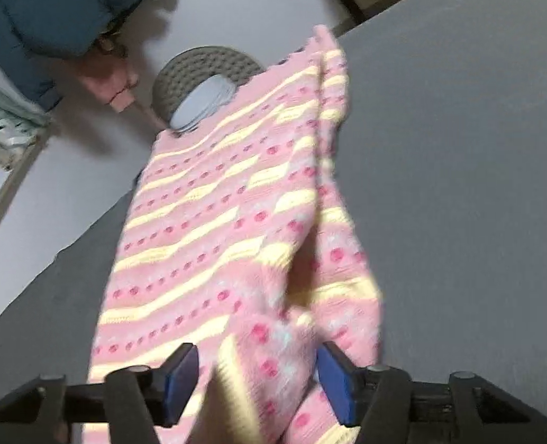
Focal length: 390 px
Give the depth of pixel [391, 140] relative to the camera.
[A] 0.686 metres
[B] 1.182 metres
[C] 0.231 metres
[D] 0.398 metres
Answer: C
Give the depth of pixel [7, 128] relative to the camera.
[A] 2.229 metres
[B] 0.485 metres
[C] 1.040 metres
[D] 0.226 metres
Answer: C
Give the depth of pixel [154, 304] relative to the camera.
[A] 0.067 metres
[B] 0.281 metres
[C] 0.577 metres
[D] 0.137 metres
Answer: B
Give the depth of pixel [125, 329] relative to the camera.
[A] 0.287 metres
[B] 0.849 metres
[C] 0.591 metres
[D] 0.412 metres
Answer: A
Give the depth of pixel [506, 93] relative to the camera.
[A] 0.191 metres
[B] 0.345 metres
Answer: A
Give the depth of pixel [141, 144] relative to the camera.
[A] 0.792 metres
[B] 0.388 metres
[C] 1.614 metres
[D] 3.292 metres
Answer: C
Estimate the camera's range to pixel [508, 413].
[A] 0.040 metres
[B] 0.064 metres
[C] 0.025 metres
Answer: B
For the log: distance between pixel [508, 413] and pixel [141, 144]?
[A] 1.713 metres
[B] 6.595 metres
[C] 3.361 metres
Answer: A
